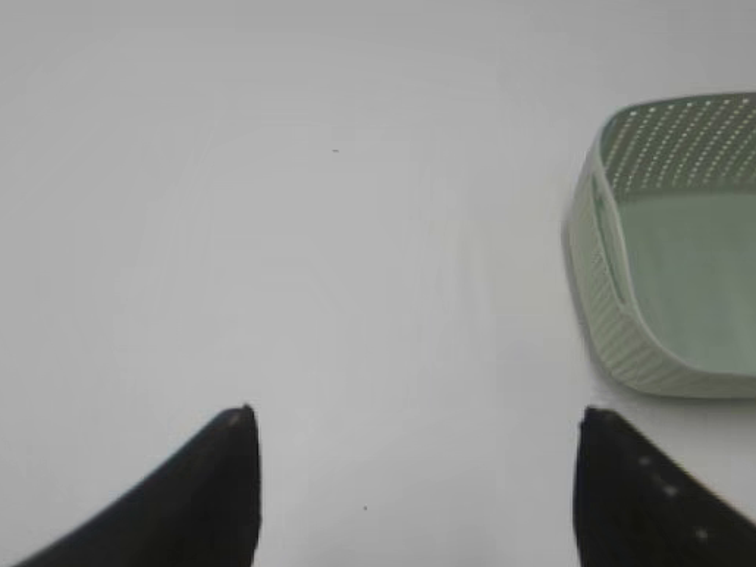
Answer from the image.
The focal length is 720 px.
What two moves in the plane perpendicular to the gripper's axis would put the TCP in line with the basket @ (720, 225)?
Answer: right 21.2 centimeters and down 7.9 centimeters
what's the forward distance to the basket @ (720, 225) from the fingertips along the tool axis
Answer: 37.3 centimeters
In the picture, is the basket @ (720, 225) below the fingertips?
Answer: no
